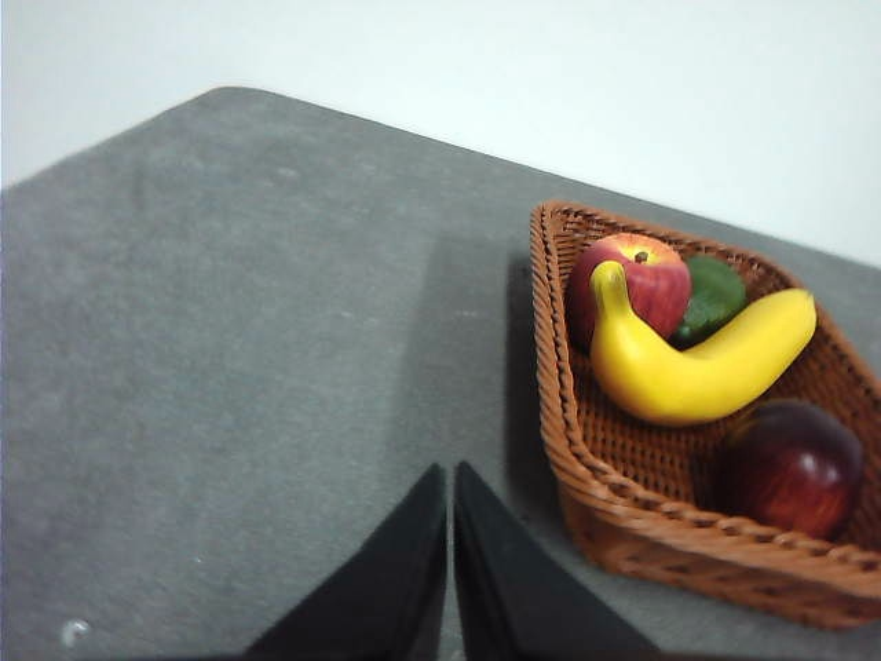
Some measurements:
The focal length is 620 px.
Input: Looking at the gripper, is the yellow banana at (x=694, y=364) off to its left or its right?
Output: right
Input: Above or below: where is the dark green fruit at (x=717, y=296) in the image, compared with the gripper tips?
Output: above
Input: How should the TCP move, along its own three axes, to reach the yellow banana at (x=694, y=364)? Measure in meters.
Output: right by 0.122m, down by 0.055m and forward by 0.185m
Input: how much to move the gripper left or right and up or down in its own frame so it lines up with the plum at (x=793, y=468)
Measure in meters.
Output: right by 0.138m and down by 0.071m
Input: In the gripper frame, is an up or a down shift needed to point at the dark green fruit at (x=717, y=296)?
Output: down
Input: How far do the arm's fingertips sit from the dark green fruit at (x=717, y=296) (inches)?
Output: 12.3in
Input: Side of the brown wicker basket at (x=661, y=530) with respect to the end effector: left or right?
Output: right
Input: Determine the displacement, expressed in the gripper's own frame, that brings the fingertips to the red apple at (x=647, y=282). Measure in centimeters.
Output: right by 10.6cm, down by 2.4cm and forward by 22.3cm
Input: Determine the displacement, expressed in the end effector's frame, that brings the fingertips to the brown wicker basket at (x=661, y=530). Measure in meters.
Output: right by 0.069m, down by 0.065m and forward by 0.068m
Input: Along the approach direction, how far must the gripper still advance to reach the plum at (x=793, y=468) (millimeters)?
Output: 115mm
